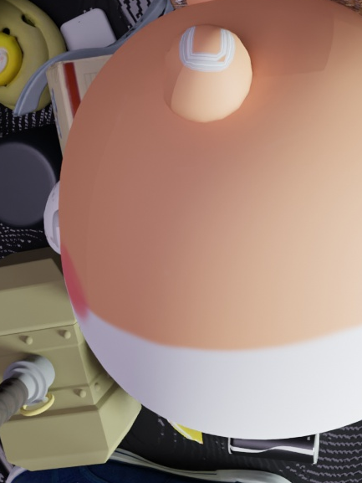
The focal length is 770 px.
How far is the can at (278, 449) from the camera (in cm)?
70.8
